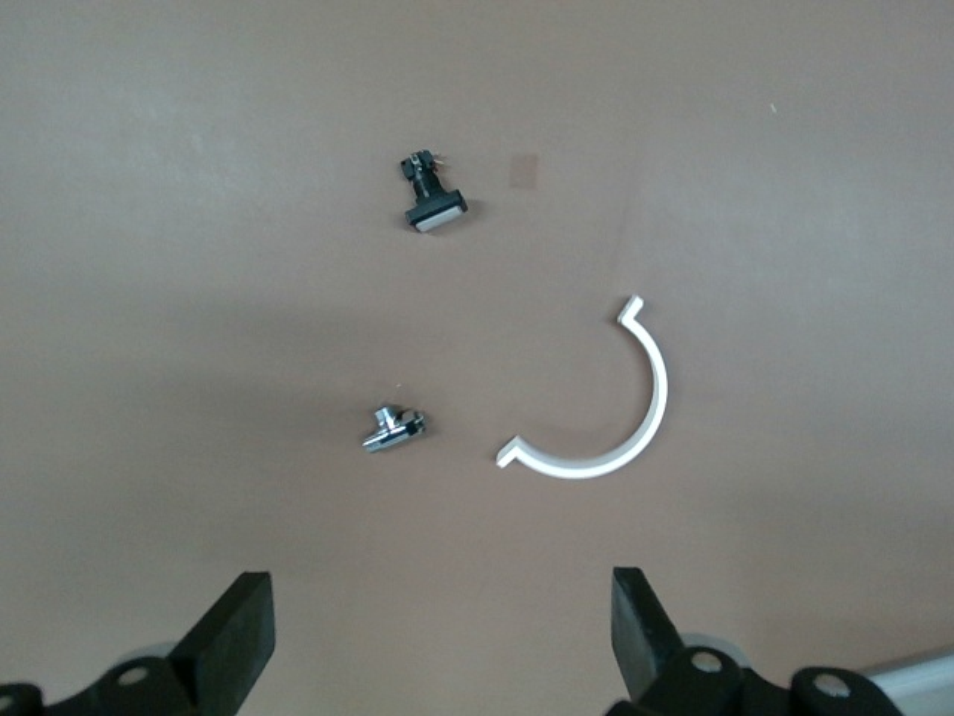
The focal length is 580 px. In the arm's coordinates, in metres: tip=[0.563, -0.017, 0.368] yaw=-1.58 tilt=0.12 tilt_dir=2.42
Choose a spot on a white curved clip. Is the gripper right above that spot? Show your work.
White curved clip: pixel (517, 451)
Spot straight below the gripper: (502, 359)
Error right in the picture ≈ 0.014 m
Error up in the picture ≈ -0.083 m
Picture right, in the arm's axes = (cos(yaw), sin(yaw)) = (cos(-1.58), sin(-1.58)) = (-0.009, -1.000)
Picture up, in the arm's axes = (-sin(yaw), cos(yaw)) = (1.000, -0.009)
Move = error right × picture right + error up × picture up = 0.014 × (-0.009, -1.000) + (-0.083) × (1.000, -0.009) = (-0.083, -0.013) m
New position = tip + move = (0.563, -0.017) + (-0.083, -0.013) = (0.480, -0.030) m
Distance to move = √((-0.083)² + (-0.013)²) = 0.084 m
Lined up (within 0.02 m)? 0.084 ≥ 0.02, so no
